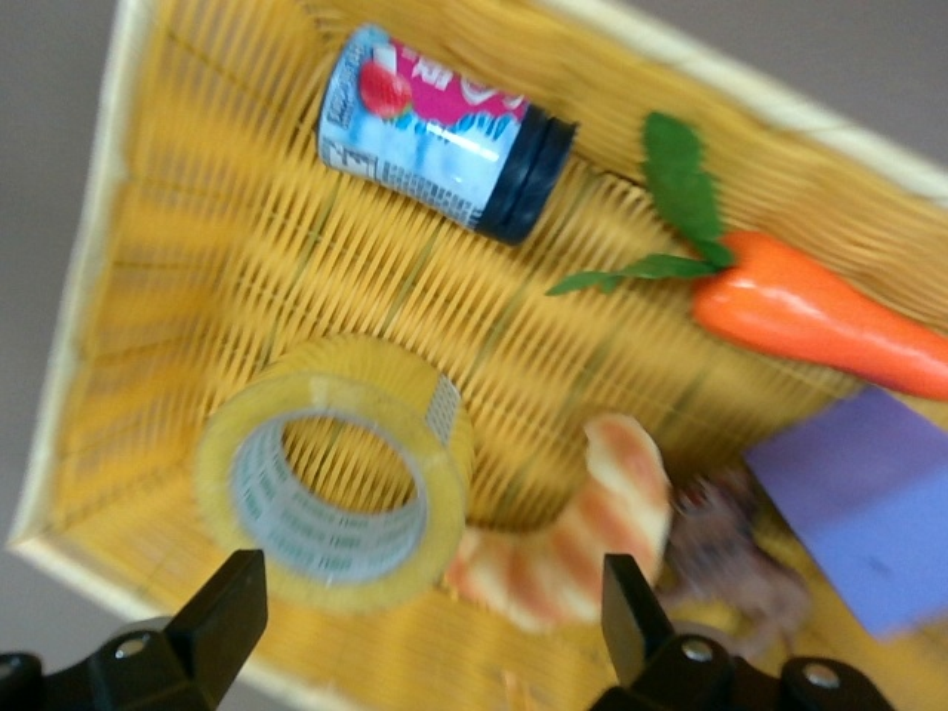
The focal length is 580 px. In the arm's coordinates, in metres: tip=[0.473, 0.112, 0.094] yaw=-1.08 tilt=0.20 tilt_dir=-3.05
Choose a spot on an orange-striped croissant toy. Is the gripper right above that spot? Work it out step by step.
Orange-striped croissant toy: pixel (593, 535)
Going straight down, the gripper lands at: (461, 459)
Gap right in the picture: about 0.055 m
Gap up in the picture: about -0.044 m
Picture right, in the arm's axes = (cos(yaw), sin(yaw)) = (cos(-1.08), sin(-1.08)) = (0.471, -0.882)
Picture up, in the arm's axes = (-sin(yaw), cos(yaw)) = (0.882, 0.471)
Move = gap right * picture right + gap up * picture up = 0.055 * (0.471, -0.882) + (-0.044) * (0.882, 0.471) = (-0.013, -0.069) m
New position = tip + move = (0.473, 0.112) + (-0.013, -0.069) = (0.460, 0.043) m
Distance to move = sqrt((-0.013)^2 + (-0.069)^2) = 0.070 m
Lined up (within 0.02 m)? 0.070 >= 0.02, so no
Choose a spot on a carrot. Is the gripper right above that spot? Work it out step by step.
Carrot: pixel (821, 320)
Going straight down, the gripper lands at: (461, 459)
Gap right in the picture: about 0.134 m
Gap up in the picture: about 0.054 m
Picture right, in the arm's axes = (cos(yaw), sin(yaw)) = (cos(-1.08), sin(-1.08)) = (0.471, -0.882)
Picture up, in the arm's axes = (-sin(yaw), cos(yaw)) = (0.882, 0.471)
Move = gap right * picture right + gap up * picture up = 0.134 * (0.471, -0.882) + 0.054 * (0.882, 0.471) = (0.111, -0.093) m
New position = tip + move = (0.473, 0.112) + (0.111, -0.093) = (0.584, 0.019) m
Distance to move = sqrt(0.111^2 + (-0.093)^2) = 0.145 m
Lined up (within 0.02 m)? 0.145 >= 0.02, so no
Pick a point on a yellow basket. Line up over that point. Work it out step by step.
Yellow basket: pixel (193, 296)
Going straight down, the gripper lands at: (461, 459)
Gap right in the picture: about -0.119 m
Gap up in the picture: about 0.059 m
Picture right, in the arm's axes = (cos(yaw), sin(yaw)) = (cos(-1.08), sin(-1.08)) = (0.471, -0.882)
Picture up, in the arm's axes = (-sin(yaw), cos(yaw)) = (0.882, 0.471)
Move = gap right * picture right + gap up * picture up = -0.119 * (0.471, -0.882) + 0.059 * (0.882, 0.471) = (-0.004, 0.133) m
New position = tip + move = (0.473, 0.112) + (-0.004, 0.133) = (0.469, 0.245) m
Distance to move = sqrt((-0.004)^2 + 0.133^2) = 0.133 m
Lined up before the move (within 0.02 m)? 0.133 >= 0.02, so no
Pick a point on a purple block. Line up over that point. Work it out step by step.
Purple block: pixel (874, 502)
Going straight down, the gripper lands at: (461, 459)
Gap right in the picture: about 0.147 m
Gap up in the picture: about -0.005 m
Picture right, in the arm's axes = (cos(yaw), sin(yaw)) = (cos(-1.08), sin(-1.08)) = (0.471, -0.882)
Picture up, in the arm's axes = (-sin(yaw), cos(yaw)) = (0.882, 0.471)
Move = gap right * picture right + gap up * picture up = 0.147 * (0.471, -0.882) + (-0.005) * (0.882, 0.471) = (0.065, -0.132) m
New position = tip + move = (0.473, 0.112) + (0.065, -0.132) = (0.538, -0.020) m
Distance to move = sqrt(0.065^2 + (-0.132)^2) = 0.147 m
Lined up before the move (within 0.02 m)? 0.147 >= 0.02, so no
